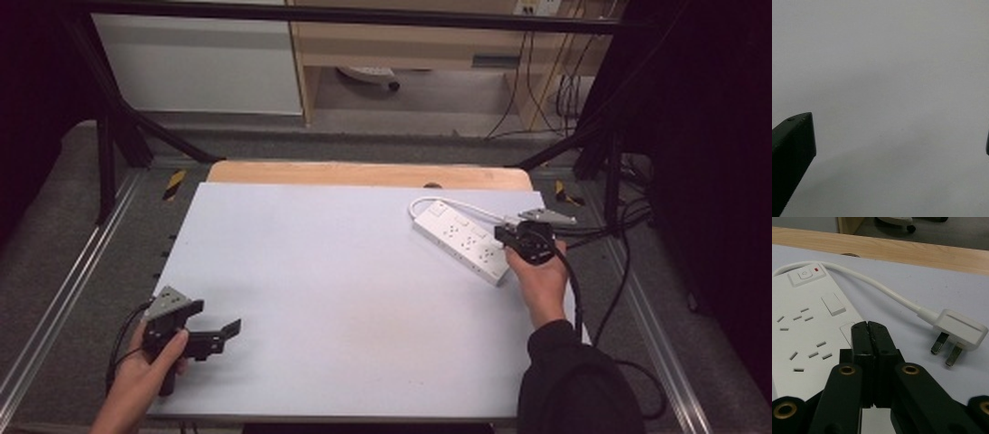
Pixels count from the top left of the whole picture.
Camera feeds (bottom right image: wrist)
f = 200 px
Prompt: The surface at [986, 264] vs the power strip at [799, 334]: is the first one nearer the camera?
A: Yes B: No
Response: B

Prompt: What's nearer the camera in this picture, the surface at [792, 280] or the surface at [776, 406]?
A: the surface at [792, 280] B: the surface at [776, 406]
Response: B

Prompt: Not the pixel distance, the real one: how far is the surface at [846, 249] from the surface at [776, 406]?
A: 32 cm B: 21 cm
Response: A

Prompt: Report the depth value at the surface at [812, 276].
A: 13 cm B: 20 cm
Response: B

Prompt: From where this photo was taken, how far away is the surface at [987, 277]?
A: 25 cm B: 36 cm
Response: A

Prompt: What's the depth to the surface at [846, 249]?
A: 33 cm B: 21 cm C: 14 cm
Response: A

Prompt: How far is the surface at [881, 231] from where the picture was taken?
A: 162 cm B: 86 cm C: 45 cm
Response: A

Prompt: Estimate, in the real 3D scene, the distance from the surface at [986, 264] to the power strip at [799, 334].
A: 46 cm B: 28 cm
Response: B

